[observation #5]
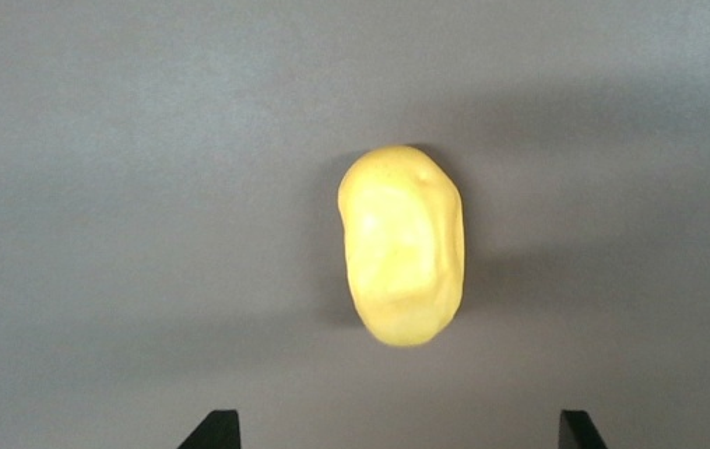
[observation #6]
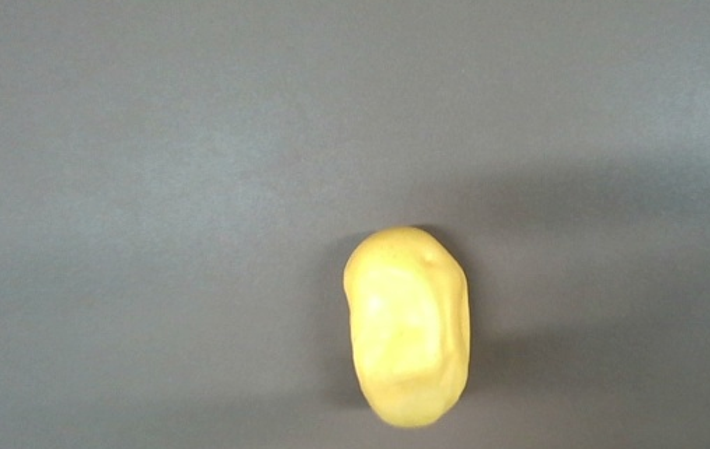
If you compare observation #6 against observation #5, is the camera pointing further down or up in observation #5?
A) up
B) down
B
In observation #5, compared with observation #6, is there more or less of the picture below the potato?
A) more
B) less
A
